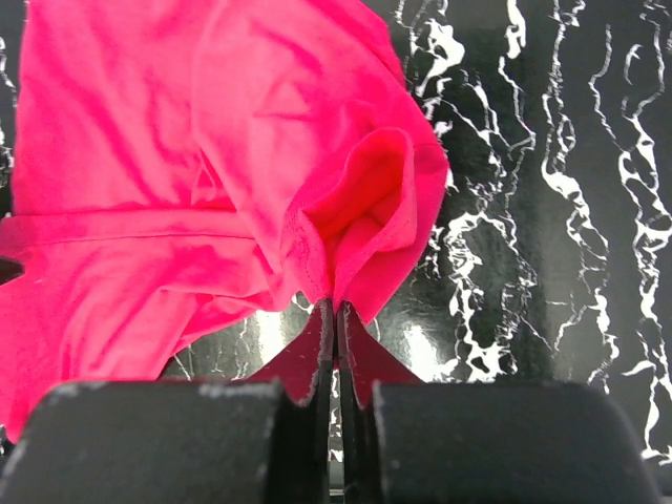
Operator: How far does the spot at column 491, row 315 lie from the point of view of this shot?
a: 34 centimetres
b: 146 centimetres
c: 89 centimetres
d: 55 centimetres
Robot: a: 34 centimetres
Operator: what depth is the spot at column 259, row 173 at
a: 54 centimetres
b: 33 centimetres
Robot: b: 33 centimetres
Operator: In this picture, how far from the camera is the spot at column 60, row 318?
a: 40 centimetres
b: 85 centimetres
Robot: a: 40 centimetres
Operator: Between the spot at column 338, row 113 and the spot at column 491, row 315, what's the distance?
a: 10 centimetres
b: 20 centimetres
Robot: b: 20 centimetres
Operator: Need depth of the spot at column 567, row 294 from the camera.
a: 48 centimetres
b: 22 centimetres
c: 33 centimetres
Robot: c: 33 centimetres
